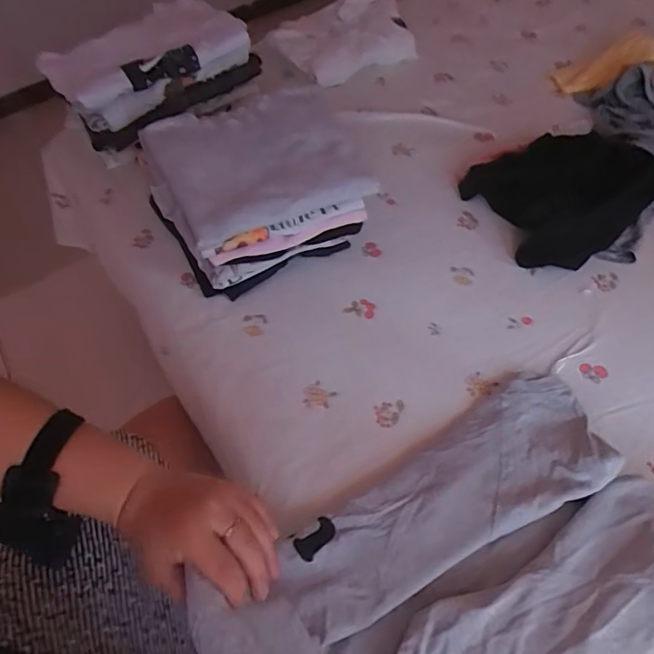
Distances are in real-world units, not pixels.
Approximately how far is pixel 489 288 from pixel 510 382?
14.3 centimetres

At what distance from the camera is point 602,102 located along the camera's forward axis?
809 mm

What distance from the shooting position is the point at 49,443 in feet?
1.320

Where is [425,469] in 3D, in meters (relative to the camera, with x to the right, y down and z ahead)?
(0.096, 0.138, 0.499)

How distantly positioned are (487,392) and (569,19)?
2.834ft

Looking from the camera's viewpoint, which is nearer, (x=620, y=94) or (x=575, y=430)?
(x=575, y=430)

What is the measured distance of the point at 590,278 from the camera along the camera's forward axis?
649 mm

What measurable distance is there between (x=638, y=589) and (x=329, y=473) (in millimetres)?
278

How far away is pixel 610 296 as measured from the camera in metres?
0.637

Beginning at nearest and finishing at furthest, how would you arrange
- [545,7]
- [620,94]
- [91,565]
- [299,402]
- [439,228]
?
[91,565] → [299,402] → [439,228] → [620,94] → [545,7]

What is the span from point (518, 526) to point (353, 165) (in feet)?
1.443

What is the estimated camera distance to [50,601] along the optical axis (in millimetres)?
440

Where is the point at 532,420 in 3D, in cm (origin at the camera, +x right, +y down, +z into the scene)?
(21.2, 9.6, 52.8)

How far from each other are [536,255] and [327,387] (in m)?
0.326

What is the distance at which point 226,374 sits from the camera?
22.94 inches

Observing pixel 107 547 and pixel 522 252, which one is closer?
pixel 107 547

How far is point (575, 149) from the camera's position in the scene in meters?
0.733

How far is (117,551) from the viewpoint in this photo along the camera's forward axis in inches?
19.40

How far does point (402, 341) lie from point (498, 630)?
0.297m

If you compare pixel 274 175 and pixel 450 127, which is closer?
pixel 274 175

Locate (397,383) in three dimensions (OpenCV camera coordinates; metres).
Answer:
(0.079, 0.063, 0.573)

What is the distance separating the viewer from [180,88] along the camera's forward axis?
755 millimetres

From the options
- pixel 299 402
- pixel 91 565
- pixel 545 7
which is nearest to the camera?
pixel 91 565
